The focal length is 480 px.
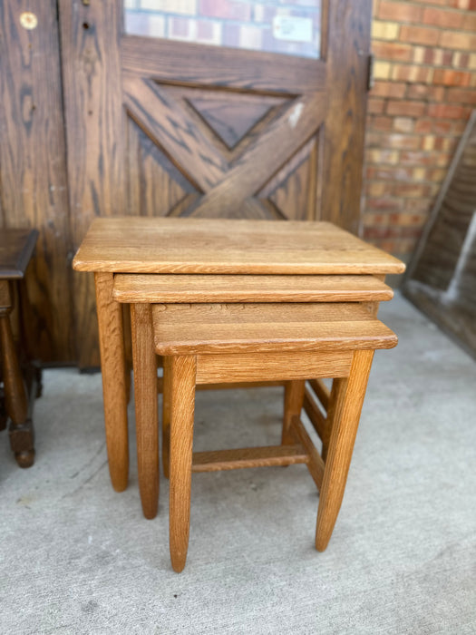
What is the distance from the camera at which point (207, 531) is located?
1369mm

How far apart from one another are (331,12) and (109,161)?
1120 mm

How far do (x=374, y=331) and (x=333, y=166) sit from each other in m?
1.31

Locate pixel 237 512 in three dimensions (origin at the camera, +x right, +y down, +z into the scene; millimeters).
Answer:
(-3, 583, 1444)

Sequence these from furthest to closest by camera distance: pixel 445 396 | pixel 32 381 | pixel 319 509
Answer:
pixel 445 396
pixel 32 381
pixel 319 509

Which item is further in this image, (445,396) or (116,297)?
(445,396)

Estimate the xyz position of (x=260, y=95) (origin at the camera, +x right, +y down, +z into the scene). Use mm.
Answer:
(97, -948, 2061)

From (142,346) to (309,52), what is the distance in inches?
62.2

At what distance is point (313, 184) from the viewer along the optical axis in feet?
7.18

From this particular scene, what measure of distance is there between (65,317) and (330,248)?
1286mm

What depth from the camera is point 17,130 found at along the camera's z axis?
1.86 metres

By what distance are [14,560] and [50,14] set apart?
1812mm

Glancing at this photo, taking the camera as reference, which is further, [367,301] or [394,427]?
[394,427]

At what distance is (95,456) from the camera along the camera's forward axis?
1655mm

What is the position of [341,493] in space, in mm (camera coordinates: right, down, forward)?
(270, 457, 1256)

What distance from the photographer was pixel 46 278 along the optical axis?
2.07m

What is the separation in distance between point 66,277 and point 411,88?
2.52 metres

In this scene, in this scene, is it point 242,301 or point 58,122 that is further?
point 58,122

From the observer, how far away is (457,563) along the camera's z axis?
1310mm

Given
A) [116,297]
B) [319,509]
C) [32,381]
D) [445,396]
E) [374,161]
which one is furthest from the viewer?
[374,161]

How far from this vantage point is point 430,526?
1.44 m

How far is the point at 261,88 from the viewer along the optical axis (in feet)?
6.66

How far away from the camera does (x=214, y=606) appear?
3.76ft
